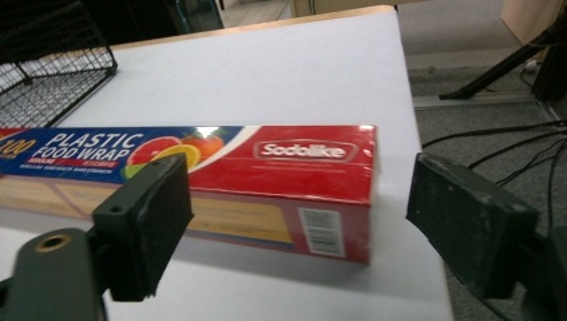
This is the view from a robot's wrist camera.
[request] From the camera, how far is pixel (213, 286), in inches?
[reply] approximately 7 inches
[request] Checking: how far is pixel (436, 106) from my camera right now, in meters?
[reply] approximately 1.24 meters
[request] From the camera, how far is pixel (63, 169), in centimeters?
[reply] approximately 20 centimeters
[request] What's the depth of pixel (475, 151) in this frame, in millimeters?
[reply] approximately 1033 millimeters
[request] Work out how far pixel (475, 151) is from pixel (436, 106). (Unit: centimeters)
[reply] approximately 29 centimeters
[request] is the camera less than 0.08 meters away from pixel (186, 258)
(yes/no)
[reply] no
